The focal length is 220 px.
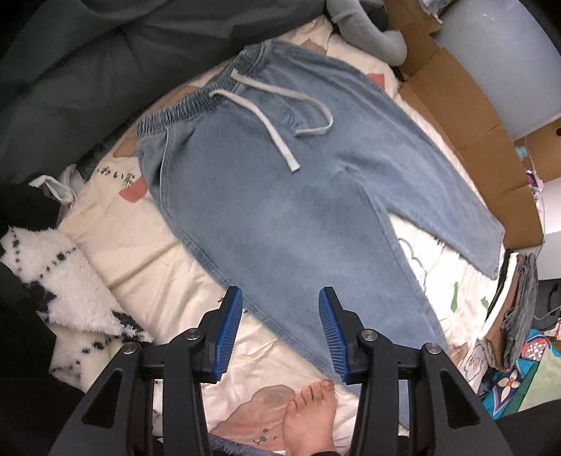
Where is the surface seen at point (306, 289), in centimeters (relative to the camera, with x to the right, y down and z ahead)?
(3.9, 9.0, 31.3)

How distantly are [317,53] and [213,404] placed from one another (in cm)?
68.4

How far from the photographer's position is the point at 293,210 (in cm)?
32.7

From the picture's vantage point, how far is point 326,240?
0.332 metres

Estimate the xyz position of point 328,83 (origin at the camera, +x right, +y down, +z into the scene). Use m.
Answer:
(0.097, -0.294, 0.372)

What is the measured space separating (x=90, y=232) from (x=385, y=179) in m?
0.531

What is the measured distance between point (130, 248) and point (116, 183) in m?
0.115

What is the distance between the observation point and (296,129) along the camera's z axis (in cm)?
34.7

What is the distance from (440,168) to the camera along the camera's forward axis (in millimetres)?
435

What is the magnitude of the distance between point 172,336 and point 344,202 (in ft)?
1.119

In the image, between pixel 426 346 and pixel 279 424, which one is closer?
pixel 426 346

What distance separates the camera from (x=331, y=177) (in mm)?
346

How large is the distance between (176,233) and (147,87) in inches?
10.17

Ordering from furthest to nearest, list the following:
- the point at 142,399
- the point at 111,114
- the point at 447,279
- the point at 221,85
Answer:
the point at 447,279
the point at 221,85
the point at 111,114
the point at 142,399

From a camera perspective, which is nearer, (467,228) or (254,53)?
(254,53)

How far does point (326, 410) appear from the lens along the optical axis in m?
0.285

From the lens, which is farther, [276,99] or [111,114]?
[276,99]

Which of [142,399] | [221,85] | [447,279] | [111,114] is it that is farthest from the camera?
[447,279]

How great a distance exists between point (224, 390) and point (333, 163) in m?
0.416

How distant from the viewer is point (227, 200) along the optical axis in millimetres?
315

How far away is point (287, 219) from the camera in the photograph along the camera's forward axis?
1.056 ft

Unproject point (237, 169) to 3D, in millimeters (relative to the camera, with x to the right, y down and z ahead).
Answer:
(-66, -90, 325)

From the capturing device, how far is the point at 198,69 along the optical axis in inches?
12.65
